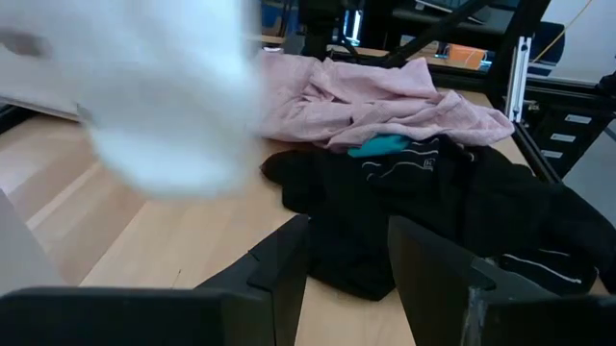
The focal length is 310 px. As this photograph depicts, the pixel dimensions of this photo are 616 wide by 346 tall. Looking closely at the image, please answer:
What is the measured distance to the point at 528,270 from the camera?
0.859ft

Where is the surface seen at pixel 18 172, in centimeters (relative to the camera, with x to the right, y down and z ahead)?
(-33.9, -0.5, 35.8)

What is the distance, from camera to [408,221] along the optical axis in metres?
0.095

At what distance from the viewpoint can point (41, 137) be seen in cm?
41.2

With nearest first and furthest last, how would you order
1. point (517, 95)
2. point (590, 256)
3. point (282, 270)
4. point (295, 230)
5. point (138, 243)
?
point (282, 270), point (295, 230), point (590, 256), point (138, 243), point (517, 95)

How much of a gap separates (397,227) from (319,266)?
0.195 m

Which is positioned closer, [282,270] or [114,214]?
[282,270]

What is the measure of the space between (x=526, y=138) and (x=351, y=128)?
0.341 m

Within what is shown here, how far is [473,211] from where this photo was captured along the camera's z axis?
0.914ft

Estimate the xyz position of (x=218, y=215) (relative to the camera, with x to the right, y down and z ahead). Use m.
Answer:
(-0.097, 0.041, 0.330)

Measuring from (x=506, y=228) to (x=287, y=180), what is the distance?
22.2 cm

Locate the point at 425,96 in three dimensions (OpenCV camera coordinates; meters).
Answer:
(0.156, -0.109, 0.421)

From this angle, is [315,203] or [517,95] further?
[517,95]

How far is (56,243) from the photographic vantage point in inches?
11.42

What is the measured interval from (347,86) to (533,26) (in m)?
0.414

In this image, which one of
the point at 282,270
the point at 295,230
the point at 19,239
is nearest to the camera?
the point at 282,270

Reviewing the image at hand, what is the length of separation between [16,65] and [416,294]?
0.530m

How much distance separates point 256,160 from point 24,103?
0.335 meters

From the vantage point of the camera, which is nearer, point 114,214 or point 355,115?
point 114,214

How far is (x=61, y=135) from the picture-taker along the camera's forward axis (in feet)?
1.374

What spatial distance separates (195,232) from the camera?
31.2 cm

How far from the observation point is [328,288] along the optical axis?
27.5 cm

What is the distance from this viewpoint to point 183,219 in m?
0.322
